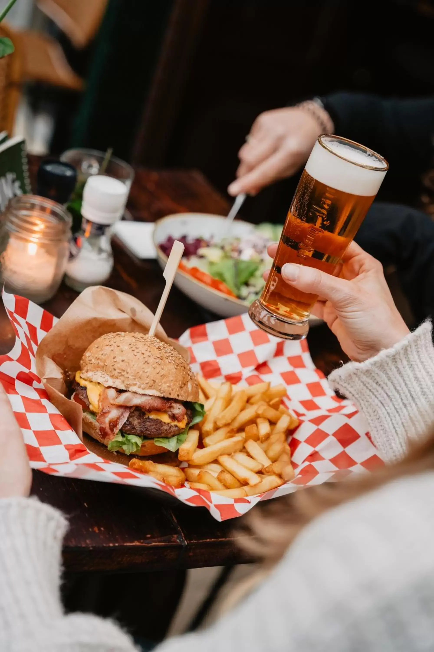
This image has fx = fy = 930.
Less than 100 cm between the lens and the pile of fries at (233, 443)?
Yes

